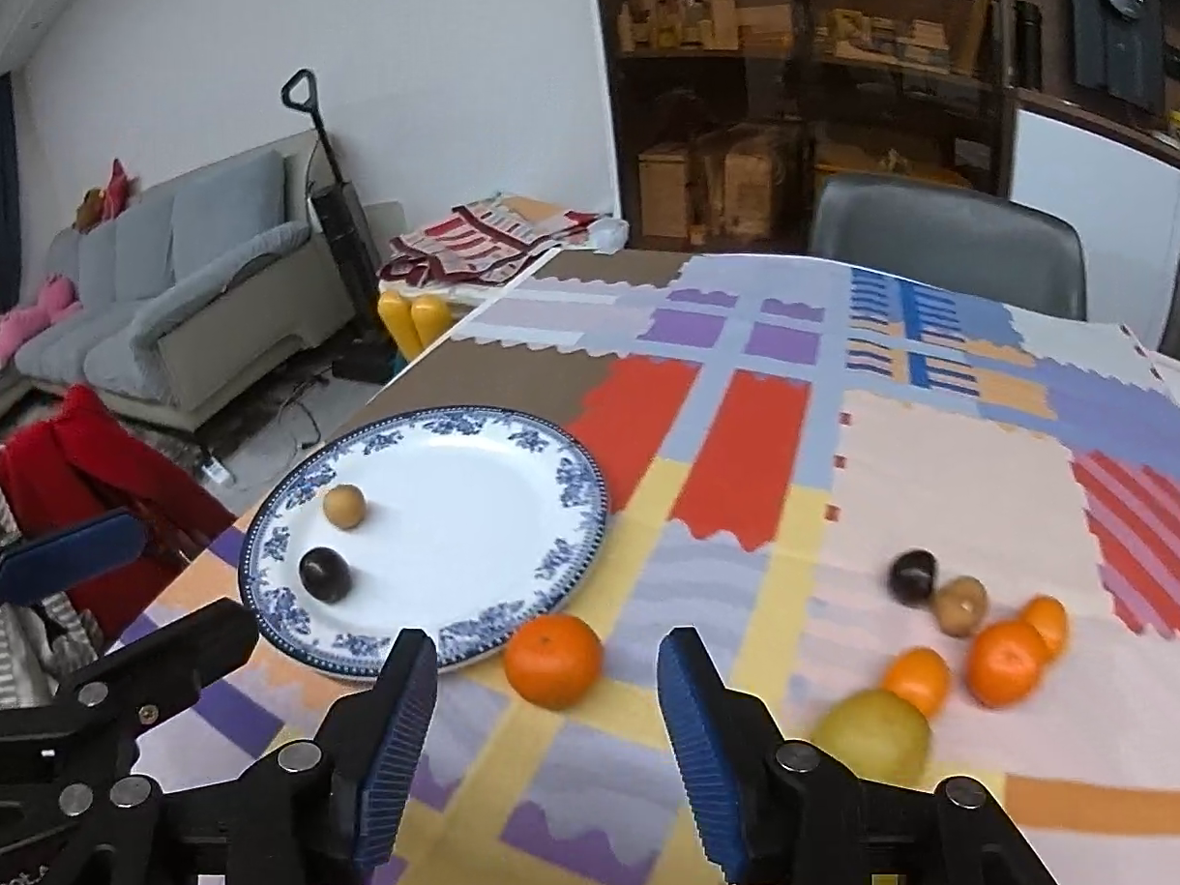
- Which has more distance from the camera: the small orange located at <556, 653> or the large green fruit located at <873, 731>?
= small orange
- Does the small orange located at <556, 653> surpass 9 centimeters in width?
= nope
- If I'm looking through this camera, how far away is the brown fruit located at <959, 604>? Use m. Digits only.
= 0.225
